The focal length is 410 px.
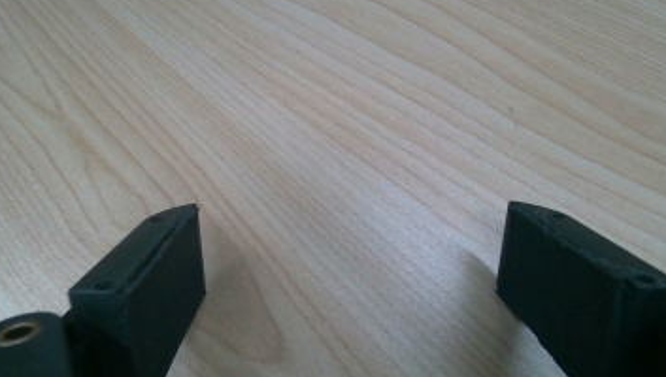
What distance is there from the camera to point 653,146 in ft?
0.43

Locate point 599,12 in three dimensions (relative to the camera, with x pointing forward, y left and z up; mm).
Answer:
(164, -103, 69)

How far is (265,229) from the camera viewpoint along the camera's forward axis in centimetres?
11.1

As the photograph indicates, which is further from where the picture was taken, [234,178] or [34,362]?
[234,178]

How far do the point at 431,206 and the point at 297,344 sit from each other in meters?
0.05

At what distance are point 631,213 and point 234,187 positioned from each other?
0.11 metres

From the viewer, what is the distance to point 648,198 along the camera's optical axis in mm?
122

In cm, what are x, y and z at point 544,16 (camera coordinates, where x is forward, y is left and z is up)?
(16.2, -8.1, 6.6)

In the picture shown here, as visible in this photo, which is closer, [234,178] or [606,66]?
[234,178]

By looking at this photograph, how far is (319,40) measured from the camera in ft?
0.49

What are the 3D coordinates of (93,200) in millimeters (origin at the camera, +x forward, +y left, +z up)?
(112, 67, -3)

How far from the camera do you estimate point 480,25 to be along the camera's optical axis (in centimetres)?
15.7

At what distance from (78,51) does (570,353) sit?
16.7 cm

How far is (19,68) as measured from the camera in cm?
13.6

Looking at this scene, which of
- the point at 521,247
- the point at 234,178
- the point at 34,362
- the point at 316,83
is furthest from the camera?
the point at 316,83

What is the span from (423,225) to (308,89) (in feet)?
0.19

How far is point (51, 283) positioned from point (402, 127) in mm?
107

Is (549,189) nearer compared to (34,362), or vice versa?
(34,362)

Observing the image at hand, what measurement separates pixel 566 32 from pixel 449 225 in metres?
0.10

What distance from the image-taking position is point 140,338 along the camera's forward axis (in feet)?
0.20

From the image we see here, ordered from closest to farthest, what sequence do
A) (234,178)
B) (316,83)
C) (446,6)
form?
1. (234,178)
2. (316,83)
3. (446,6)

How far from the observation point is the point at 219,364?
0.304 feet

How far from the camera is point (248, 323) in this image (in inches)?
3.85
